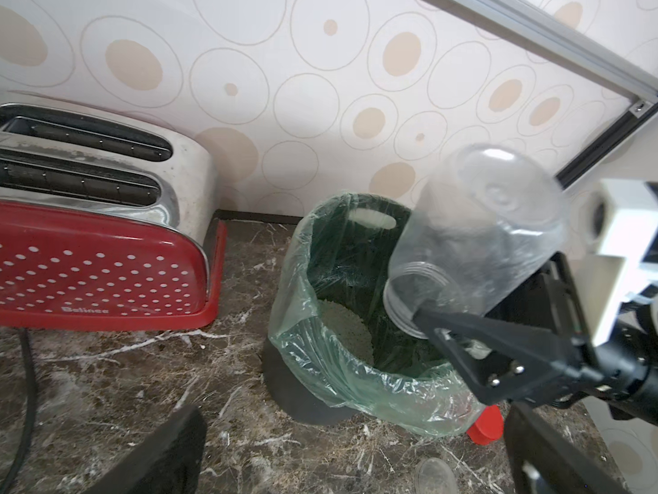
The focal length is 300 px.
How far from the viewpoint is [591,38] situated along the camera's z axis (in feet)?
1.503

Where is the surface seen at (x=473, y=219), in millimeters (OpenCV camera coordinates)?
(68, -12, 136)

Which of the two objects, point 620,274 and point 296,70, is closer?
point 620,274

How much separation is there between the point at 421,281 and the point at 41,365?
0.446 meters

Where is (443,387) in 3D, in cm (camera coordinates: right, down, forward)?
(9.4, 10.8, 23.7)

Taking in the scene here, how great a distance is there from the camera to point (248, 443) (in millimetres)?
389

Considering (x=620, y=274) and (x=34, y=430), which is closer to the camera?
(x=620, y=274)

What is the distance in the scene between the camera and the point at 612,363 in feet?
0.582

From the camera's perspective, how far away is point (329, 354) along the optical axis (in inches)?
9.39

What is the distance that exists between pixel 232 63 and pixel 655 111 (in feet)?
2.628

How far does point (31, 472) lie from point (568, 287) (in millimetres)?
512

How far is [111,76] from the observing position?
40.2 centimetres

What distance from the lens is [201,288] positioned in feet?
1.258

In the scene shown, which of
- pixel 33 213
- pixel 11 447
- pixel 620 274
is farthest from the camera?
pixel 11 447

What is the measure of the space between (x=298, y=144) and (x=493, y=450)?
592 mm

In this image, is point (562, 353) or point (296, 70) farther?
point (296, 70)

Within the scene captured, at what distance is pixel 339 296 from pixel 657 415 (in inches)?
14.79

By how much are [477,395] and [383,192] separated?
1.693 feet

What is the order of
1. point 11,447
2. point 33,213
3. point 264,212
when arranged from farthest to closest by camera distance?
1. point 264,212
2. point 11,447
3. point 33,213

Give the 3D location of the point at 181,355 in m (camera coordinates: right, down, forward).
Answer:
(-0.198, 0.138, 0.424)

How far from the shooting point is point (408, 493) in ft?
1.347

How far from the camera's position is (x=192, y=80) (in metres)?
0.421

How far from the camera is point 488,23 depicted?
423mm
